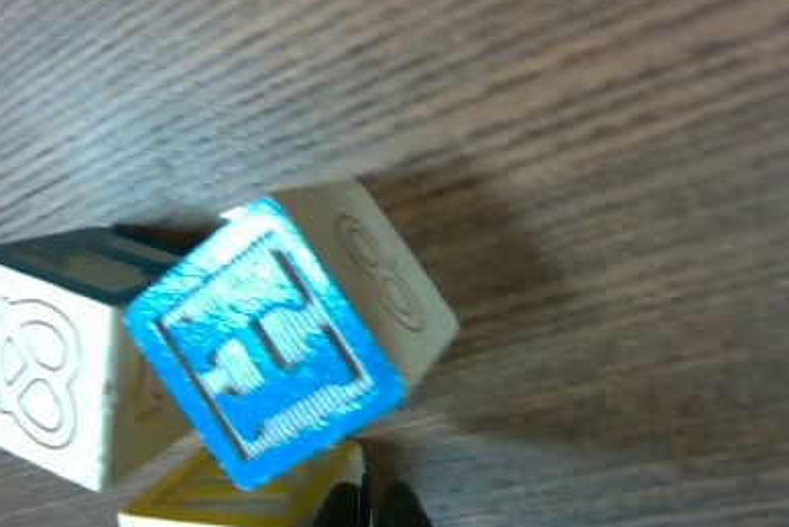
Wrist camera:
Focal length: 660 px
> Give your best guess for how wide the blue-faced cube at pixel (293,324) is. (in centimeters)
About 4.0 centimeters, judging by the image.
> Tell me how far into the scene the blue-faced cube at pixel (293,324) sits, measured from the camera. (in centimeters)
Maybe 8.1 centimeters.
